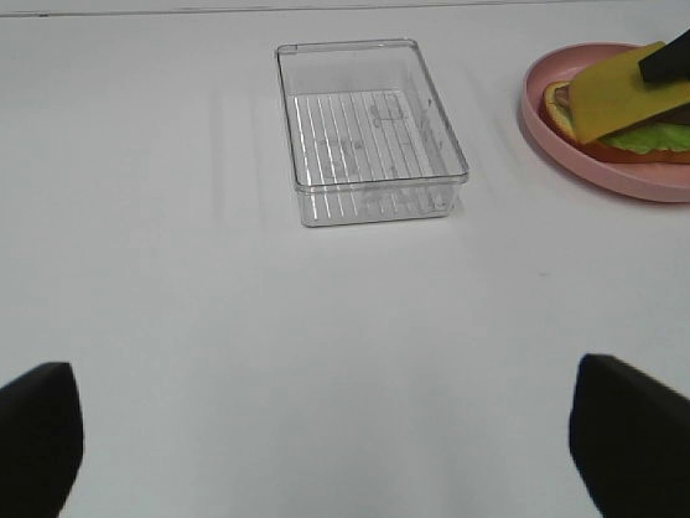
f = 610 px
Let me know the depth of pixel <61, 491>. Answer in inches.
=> 4.4 inches from the camera.
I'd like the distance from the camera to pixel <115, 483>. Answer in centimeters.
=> It's about 34.8 centimeters away.
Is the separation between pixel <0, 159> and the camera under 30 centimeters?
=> no
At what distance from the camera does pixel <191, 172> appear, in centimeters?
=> Approximately 51.2 centimeters.
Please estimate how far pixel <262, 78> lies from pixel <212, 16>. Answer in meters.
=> roughly 0.130 meters
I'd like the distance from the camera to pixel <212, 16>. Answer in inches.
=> Its depth is about 26.3 inches.
